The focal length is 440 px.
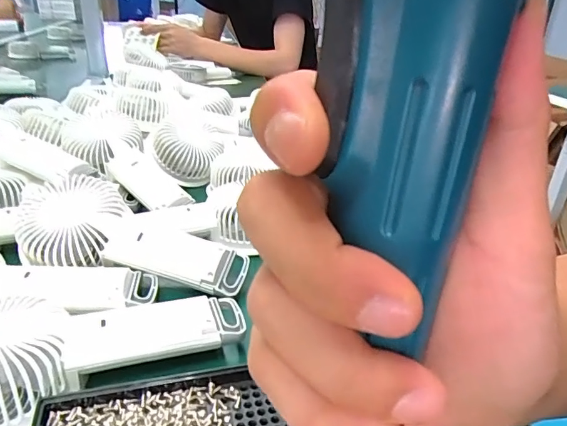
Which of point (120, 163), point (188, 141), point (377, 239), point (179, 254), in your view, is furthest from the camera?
point (188, 141)

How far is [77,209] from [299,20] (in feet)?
2.971

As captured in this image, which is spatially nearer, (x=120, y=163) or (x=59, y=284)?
(x=59, y=284)

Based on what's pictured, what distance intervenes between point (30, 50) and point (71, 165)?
1018 millimetres

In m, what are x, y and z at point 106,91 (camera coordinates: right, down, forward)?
(-0.292, -0.200, 0.728)

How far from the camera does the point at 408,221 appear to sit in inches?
3.94

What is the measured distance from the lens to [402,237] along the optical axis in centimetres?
10.1

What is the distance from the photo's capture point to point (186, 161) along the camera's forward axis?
1.644ft

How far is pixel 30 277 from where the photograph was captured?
0.305m

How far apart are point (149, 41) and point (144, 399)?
3.275 ft

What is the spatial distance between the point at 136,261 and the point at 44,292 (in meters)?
0.065

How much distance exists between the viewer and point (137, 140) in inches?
18.90

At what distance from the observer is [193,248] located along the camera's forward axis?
34.7cm

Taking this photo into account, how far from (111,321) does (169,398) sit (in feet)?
0.202

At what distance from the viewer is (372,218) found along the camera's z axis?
0.101 m

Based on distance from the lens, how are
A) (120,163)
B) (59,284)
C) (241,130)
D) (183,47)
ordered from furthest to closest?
(183,47) → (241,130) → (120,163) → (59,284)

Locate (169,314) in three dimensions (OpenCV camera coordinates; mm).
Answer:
(-72, 64, 281)

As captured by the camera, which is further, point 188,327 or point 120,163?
point 120,163

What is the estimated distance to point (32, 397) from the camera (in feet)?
0.758

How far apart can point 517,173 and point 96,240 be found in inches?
11.80

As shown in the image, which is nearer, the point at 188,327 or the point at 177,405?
the point at 177,405

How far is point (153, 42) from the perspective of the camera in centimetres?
106.5

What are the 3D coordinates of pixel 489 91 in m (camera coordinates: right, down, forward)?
(0.045, -0.027, 0.096)
